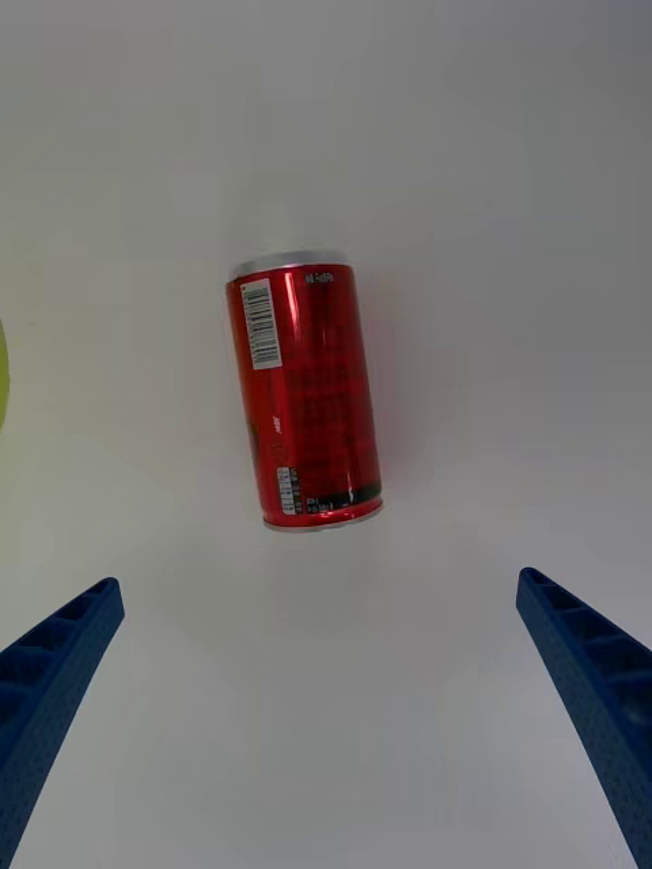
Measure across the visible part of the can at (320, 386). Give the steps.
Real size ≈ 5.1 cm
Opposite edges: (242, 398), (369, 380)
Size in the image = √((369 - 242)² + (398 - 380)²) = 128 px
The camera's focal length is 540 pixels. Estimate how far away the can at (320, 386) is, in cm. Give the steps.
Distance from the camera = focal length · real size / size in the image = 540 · 5.1 / 128 = 21.5 cm
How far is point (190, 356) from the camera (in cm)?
26.6
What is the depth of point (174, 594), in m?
0.29
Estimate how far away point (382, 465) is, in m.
0.25
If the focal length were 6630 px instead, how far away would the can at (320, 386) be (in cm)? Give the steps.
Distance from the camera = focal length · real size / size in the image = 6630 · 5.1 / 128 = 264.2 cm
